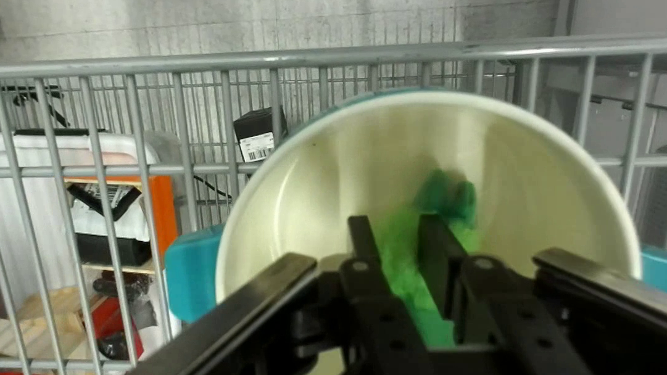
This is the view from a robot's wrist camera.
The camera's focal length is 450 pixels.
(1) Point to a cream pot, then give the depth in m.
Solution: (548, 182), 0.163 m
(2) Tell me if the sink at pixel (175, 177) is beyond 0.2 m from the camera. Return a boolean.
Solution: This image doesn't seem to have a sink in it.
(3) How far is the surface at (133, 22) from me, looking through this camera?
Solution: Approx. 0.885 m
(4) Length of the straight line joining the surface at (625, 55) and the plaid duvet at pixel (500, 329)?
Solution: I'd need a view that shows the plaid duvet, and this one doesn't.
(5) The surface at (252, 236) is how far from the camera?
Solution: Approx. 0.165 m
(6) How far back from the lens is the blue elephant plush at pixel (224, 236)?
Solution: The camera can't see the blue elephant plush from here.
